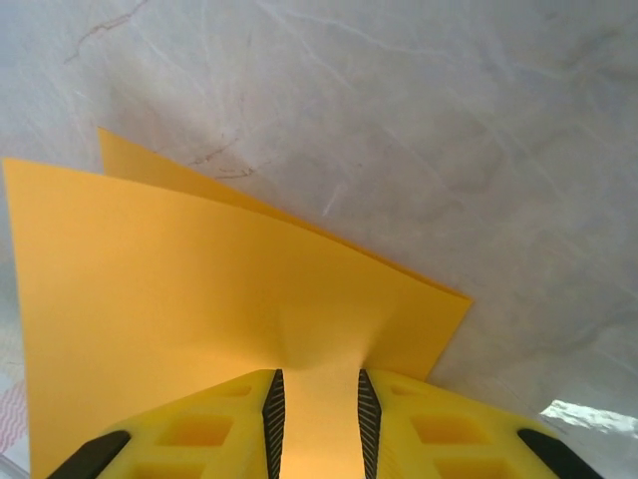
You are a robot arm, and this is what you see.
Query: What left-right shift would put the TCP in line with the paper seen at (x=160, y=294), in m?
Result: It comes to 0.046 m left.
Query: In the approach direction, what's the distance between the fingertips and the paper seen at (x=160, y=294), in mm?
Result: Approx. 27 mm.
